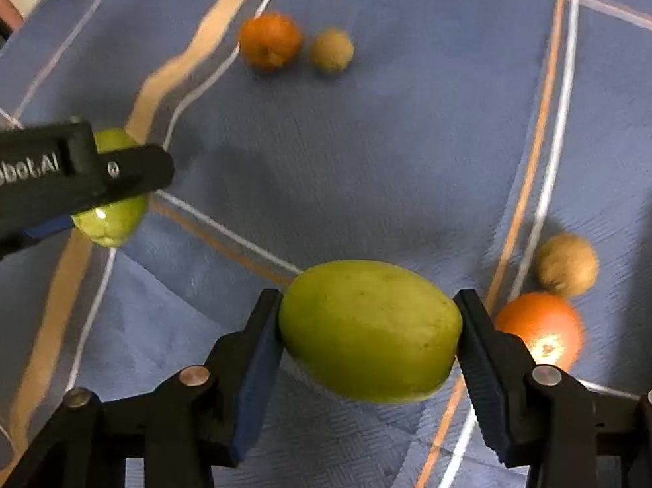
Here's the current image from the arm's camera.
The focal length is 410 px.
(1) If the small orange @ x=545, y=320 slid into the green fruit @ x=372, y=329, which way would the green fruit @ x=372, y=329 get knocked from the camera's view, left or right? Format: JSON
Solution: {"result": "left"}
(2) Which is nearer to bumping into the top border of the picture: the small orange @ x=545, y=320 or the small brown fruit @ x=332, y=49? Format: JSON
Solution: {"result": "the small brown fruit"}
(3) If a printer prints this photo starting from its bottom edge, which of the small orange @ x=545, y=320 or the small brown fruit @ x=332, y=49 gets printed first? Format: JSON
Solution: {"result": "the small orange"}
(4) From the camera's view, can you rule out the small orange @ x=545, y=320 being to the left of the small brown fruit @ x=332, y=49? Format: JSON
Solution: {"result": "yes"}
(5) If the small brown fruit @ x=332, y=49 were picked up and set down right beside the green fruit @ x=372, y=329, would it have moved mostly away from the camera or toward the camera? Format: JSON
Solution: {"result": "toward the camera"}
